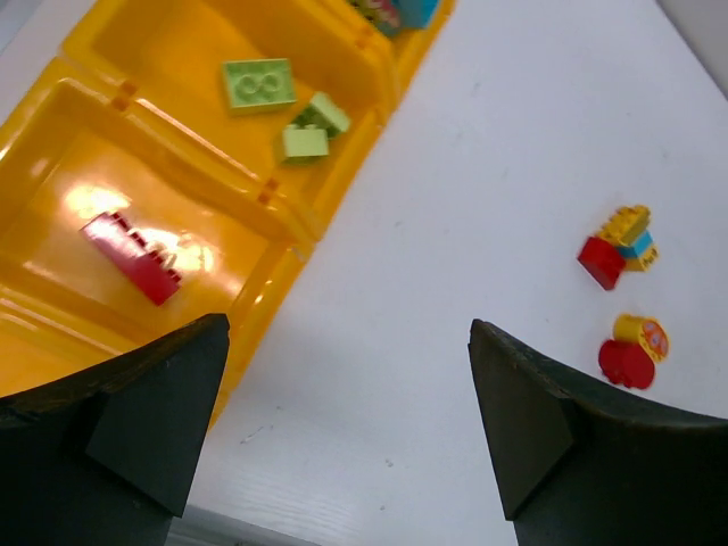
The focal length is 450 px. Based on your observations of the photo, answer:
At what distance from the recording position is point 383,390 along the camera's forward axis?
391 mm

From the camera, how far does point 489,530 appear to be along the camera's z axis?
0.448m

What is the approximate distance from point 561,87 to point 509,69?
74mm

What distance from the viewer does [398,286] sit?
394 mm

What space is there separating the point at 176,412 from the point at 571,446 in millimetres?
90

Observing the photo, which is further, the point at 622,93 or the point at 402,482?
the point at 622,93

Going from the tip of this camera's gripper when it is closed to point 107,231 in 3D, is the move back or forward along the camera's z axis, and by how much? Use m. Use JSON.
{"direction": "forward", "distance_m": 0.124}

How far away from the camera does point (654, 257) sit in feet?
1.643

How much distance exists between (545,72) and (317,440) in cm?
42.8

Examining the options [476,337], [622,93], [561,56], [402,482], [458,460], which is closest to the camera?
[476,337]

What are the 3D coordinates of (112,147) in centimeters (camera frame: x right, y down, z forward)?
(-16.7, -8.6, 29.3)

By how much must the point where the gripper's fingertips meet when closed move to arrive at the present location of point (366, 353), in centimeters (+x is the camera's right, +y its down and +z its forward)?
(0.8, 4.8, 23.3)

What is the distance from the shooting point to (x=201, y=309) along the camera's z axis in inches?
12.57

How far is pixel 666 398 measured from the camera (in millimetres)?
569

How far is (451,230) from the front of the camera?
417 mm

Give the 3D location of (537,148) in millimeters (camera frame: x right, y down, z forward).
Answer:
(180, -133, 461)

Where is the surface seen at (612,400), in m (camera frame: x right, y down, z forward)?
(0.044, 0.022, 0.079)

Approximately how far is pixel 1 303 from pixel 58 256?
0.169 ft

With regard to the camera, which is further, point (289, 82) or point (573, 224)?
point (573, 224)

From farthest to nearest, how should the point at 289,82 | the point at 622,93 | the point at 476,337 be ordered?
the point at 622,93 > the point at 289,82 > the point at 476,337

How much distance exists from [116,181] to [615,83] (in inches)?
20.88

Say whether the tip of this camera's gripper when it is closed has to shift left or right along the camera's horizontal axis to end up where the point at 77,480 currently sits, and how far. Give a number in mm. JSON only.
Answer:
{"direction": "left", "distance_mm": 41}

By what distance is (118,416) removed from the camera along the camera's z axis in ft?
0.279

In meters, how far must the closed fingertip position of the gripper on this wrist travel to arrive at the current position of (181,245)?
0.208

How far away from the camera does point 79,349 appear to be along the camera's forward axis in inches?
10.23

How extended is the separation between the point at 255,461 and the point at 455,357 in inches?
7.84

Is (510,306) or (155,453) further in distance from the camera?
(510,306)
